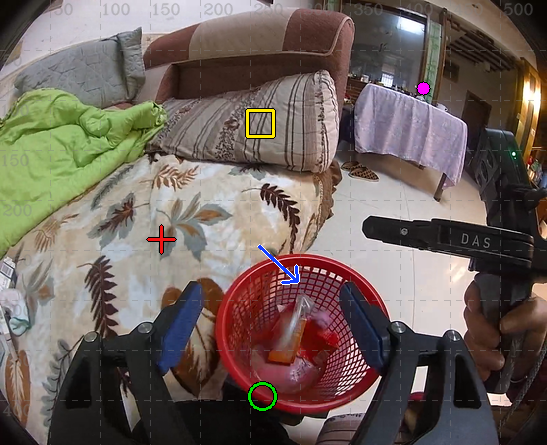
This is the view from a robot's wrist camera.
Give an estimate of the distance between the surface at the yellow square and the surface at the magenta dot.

307.8 cm

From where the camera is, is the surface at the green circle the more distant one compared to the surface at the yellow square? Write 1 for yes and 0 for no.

0

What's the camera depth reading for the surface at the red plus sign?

30.5 cm

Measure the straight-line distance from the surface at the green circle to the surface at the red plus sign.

26.8 cm

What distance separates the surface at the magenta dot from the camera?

189.1 cm

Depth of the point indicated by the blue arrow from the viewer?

31.7 cm

